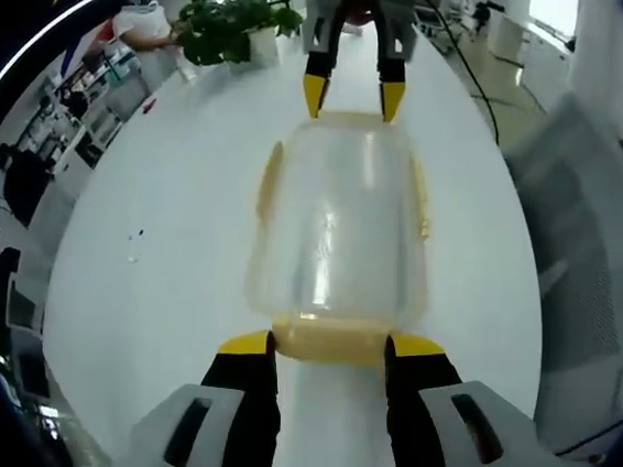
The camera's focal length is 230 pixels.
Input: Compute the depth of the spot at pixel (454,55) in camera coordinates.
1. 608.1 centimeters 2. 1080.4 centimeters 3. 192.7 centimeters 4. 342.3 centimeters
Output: 3.
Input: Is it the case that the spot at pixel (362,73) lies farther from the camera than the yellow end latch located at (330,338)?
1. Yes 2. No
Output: 1.
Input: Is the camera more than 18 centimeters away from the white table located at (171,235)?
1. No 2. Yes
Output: 2.
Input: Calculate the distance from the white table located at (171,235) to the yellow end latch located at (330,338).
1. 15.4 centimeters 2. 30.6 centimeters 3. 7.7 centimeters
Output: 2.
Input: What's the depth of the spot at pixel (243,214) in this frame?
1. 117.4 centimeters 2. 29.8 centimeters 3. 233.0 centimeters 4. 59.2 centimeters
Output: 2.
